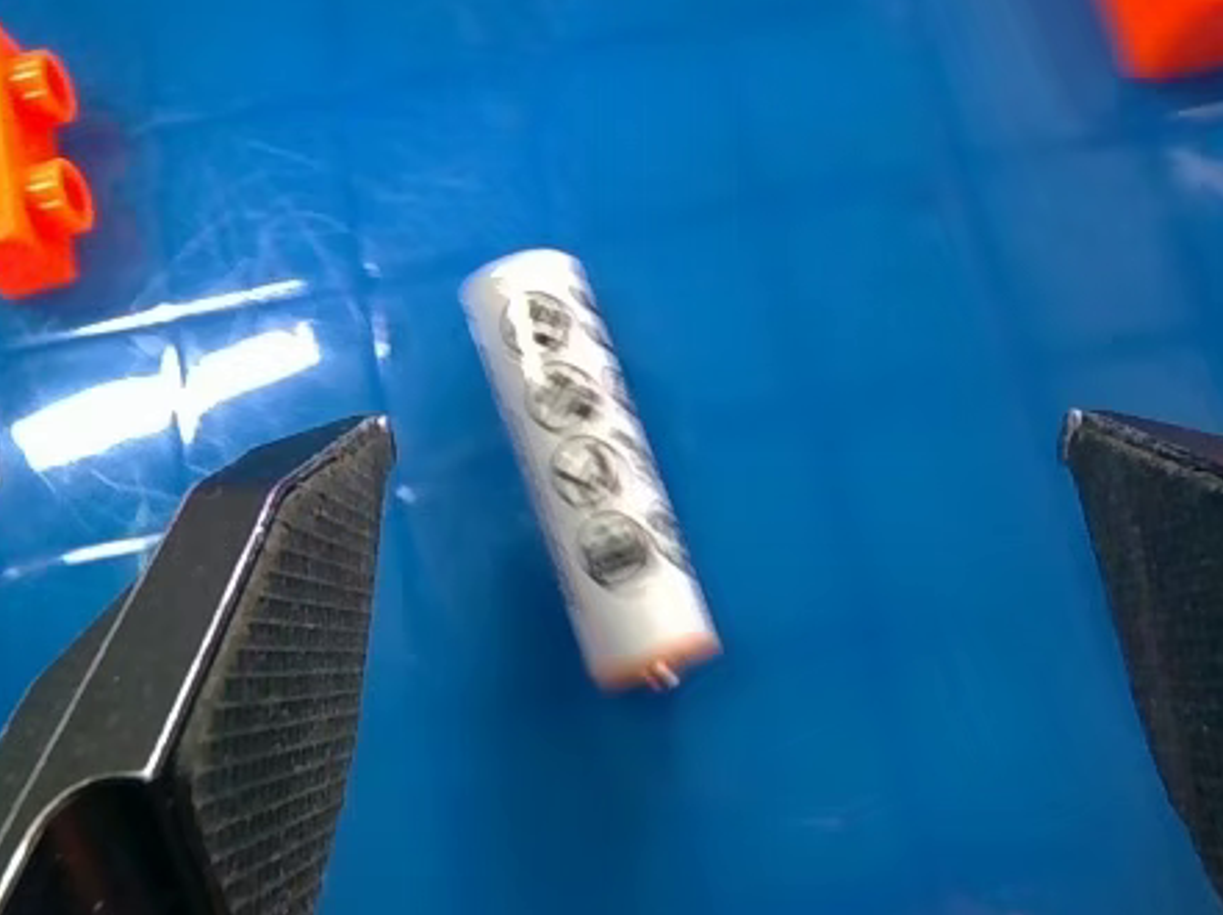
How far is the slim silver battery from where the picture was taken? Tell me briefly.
Close to 4.7 inches.
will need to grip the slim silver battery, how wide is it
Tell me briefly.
Somewhere near 0.6 inches.
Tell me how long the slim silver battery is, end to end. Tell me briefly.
It measures roughly 2.1 inches.
